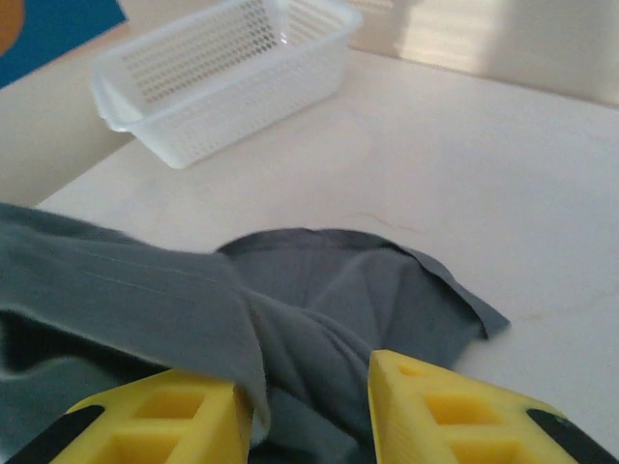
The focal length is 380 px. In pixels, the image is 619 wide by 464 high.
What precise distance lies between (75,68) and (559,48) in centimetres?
64.6

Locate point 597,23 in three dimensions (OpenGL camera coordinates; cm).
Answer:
(30.9, 22.2, -40.2)

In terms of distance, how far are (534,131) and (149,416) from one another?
19.57 inches

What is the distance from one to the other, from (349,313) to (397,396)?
0.224 m

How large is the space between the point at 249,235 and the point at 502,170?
285 mm

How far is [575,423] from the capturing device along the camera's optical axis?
258mm

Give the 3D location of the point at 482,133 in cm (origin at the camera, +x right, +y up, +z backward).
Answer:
(21.0, 11.8, -45.5)

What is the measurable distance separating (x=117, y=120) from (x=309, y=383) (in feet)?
1.390

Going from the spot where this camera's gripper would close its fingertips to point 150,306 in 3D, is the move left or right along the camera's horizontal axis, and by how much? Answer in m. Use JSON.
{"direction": "left", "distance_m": 0.032}

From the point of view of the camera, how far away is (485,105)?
0.485 meters

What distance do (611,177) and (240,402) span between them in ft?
1.476

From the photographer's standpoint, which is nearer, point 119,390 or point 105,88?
point 119,390

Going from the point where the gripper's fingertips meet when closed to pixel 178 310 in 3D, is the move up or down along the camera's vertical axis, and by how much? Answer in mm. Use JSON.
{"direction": "up", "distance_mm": 18}

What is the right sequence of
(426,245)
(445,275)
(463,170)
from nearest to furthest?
1. (445,275)
2. (426,245)
3. (463,170)

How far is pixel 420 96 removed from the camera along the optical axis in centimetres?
52.4

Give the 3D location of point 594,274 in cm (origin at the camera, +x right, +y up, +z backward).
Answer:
(24.5, -3.6, -32.1)

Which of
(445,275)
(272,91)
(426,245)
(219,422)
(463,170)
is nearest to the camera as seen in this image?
(219,422)

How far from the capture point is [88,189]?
53.7cm

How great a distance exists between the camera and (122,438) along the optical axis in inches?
2.32

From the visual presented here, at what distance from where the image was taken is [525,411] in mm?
63

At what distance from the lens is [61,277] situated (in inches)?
2.73

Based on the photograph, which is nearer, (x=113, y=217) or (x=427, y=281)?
(x=427, y=281)

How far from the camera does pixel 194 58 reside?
628 millimetres

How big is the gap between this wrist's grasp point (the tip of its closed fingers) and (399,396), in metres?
0.030

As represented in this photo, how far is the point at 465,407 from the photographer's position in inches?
2.78

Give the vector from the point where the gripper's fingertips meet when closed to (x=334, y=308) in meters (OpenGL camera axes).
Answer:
(0.019, -0.026, -0.201)

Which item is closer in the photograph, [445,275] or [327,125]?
[445,275]
